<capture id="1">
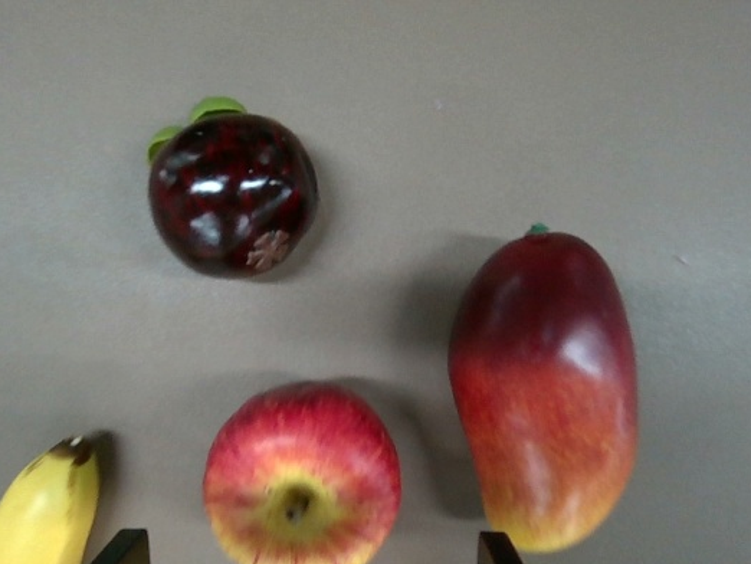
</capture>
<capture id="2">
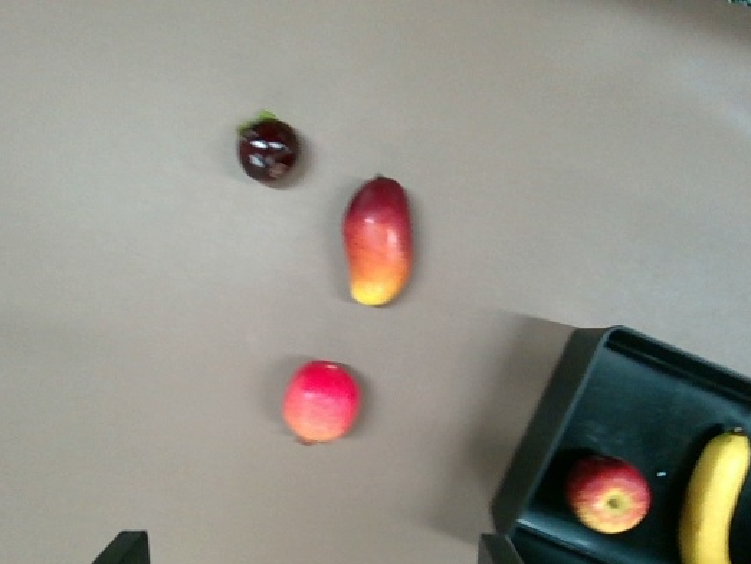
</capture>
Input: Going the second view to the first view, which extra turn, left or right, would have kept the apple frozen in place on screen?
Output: left
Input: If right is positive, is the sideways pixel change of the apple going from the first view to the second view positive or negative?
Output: positive
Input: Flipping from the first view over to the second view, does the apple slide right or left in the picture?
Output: right
